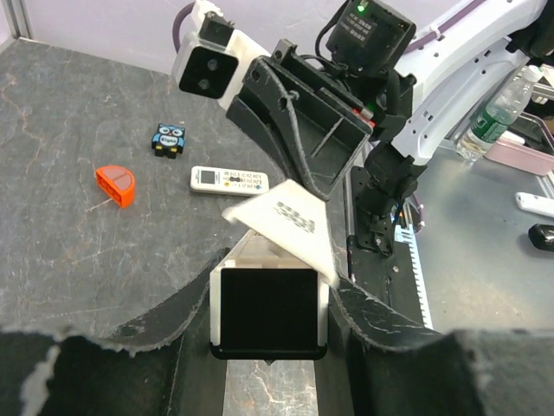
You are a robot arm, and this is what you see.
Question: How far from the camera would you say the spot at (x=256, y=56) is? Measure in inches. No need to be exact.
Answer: 11

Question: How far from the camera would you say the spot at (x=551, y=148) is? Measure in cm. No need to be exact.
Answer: 93

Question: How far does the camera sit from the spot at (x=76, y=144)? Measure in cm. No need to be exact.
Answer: 62

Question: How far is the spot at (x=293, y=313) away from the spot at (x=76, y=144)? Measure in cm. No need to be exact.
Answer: 65

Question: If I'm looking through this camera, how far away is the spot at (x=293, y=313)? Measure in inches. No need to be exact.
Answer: 3

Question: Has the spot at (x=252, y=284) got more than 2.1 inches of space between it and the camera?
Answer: Yes

